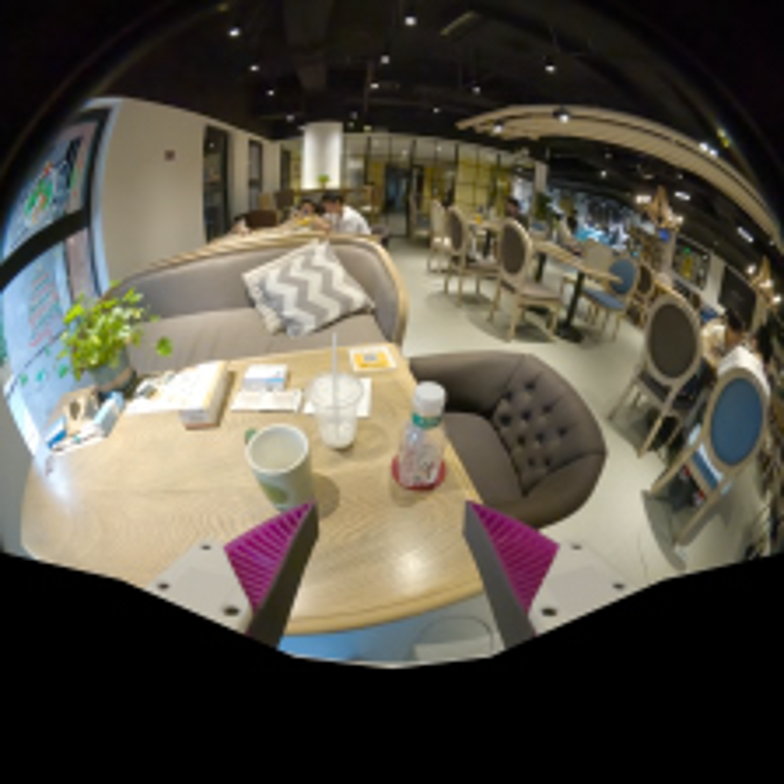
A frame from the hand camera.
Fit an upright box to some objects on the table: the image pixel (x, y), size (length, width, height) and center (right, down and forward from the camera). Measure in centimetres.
clear plastic cup: [334, 400]; [7.9, 6.1, 10.9]; [-8.6, 4.0, 48.8] cm

